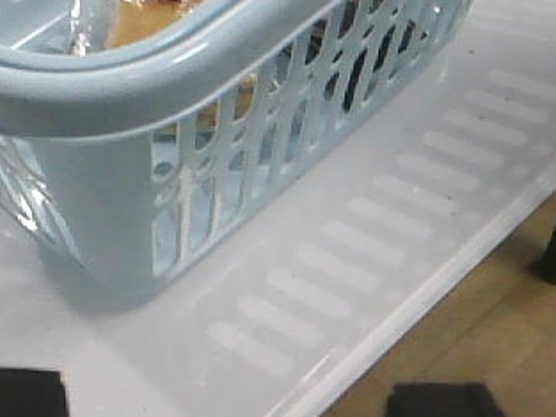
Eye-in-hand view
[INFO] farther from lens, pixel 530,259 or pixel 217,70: Pixel 530,259.
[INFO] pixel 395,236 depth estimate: 42.0 cm.
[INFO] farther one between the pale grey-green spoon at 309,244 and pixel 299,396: No pale grey-green spoon in this image.
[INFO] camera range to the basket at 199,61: 23.3 cm.
